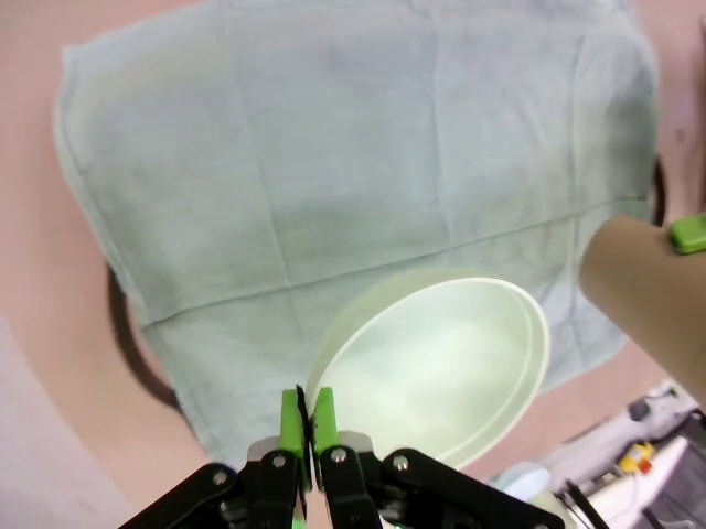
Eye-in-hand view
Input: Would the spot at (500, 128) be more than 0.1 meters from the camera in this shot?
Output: Yes.
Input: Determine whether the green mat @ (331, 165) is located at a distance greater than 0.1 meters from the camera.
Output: Yes.
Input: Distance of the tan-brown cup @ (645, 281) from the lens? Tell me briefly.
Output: 0.174 meters, roughly.
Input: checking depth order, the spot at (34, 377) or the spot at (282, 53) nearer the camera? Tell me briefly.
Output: Should be the spot at (282, 53).
